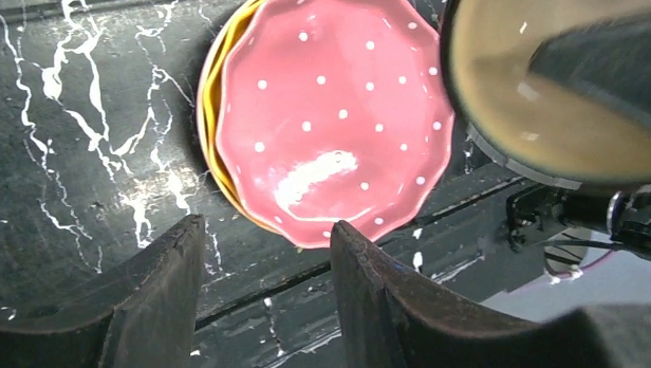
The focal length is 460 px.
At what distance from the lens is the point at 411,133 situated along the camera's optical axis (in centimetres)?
37.9

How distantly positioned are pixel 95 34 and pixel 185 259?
0.817 feet

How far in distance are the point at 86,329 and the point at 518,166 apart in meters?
0.17

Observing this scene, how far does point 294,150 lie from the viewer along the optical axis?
33.1 cm

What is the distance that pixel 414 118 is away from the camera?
1.240 feet

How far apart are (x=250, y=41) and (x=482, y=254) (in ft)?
1.20

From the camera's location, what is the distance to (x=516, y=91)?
6.71 inches

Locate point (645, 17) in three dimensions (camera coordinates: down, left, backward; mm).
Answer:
(-50, -95, -145)

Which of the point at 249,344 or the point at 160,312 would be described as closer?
the point at 160,312

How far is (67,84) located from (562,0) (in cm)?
28.6

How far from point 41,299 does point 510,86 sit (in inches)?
12.80

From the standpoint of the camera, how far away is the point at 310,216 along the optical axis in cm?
34.4

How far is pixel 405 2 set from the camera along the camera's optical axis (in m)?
0.34

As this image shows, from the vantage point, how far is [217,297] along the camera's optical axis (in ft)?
1.25

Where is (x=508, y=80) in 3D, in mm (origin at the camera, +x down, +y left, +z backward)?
(-37, -64, -169)

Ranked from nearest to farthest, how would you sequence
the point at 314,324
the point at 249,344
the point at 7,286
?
the point at 7,286 → the point at 249,344 → the point at 314,324

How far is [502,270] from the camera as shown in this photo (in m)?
0.55

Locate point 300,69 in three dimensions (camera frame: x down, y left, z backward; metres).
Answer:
(-0.082, 0.018, -0.324)

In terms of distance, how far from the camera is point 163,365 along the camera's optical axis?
0.302 ft

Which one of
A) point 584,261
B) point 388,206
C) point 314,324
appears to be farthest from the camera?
point 584,261

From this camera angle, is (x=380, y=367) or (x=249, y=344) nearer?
(x=380, y=367)

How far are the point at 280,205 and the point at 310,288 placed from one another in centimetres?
12.7

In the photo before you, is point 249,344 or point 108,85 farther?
point 249,344
